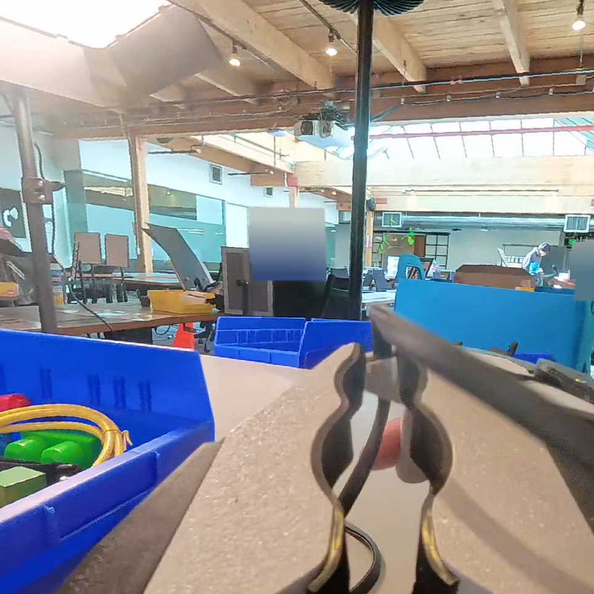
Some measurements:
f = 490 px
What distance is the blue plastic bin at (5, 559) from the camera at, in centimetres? Its depth is about 22.8 cm.
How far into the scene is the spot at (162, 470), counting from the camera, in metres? Looks like 0.319 m.
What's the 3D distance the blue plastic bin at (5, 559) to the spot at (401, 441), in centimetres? Somewhere around 18.6 cm.
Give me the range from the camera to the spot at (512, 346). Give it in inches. That's 28.9 in.
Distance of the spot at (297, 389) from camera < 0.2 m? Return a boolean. true
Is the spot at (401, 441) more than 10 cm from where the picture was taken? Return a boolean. true
